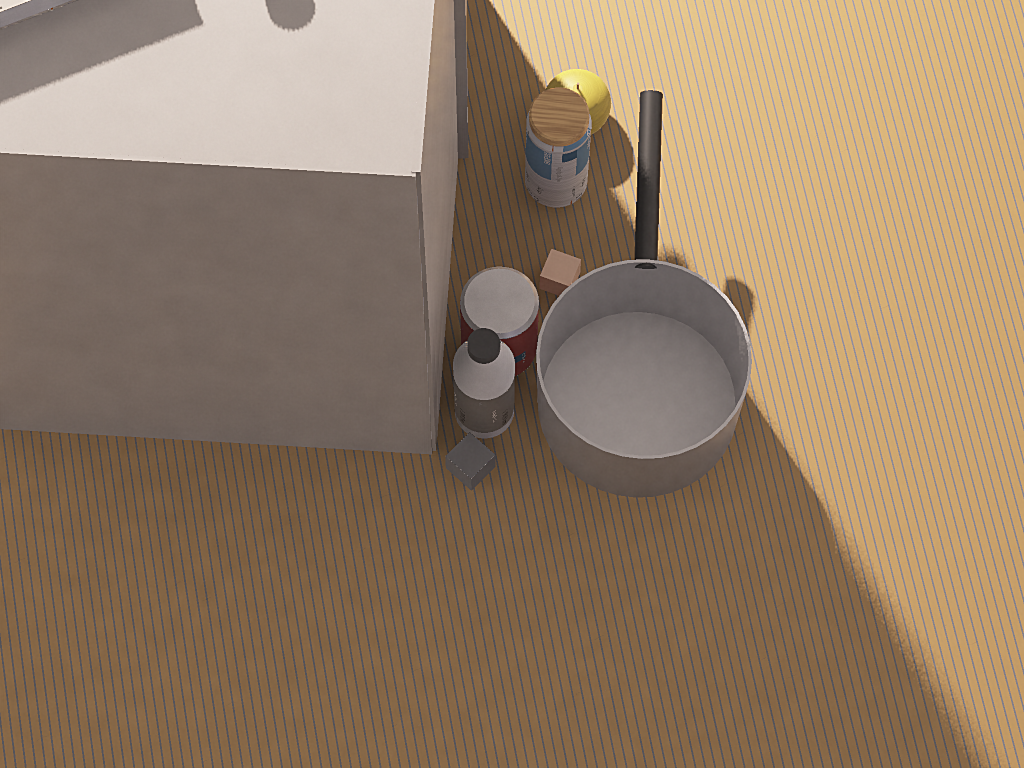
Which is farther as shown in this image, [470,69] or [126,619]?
[470,69]

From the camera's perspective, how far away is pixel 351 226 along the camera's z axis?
6.948ft

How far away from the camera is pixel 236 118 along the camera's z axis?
2045 mm

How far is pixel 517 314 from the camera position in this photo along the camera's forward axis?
252.2 cm

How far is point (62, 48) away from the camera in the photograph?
2067 mm

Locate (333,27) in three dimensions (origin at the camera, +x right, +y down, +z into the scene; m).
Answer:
(-0.137, -0.274, 2.075)

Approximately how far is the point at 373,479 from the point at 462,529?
3.90 inches

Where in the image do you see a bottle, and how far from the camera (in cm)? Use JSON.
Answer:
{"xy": [484, 384], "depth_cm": 247.6}

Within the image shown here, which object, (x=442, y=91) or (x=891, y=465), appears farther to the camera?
(x=891, y=465)

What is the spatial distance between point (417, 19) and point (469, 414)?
0.560 meters

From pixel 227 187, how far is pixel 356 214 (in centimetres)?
10.3

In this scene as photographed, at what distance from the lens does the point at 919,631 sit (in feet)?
8.281

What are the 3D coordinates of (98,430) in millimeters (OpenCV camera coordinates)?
(-395, 44, 2581)

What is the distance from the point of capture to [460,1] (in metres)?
2.411

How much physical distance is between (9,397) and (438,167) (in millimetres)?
496

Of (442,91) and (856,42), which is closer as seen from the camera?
(442,91)

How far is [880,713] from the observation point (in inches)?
98.21

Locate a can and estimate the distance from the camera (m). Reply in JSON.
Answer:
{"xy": [503, 311], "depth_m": 2.523}

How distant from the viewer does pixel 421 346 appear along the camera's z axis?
7.668 feet
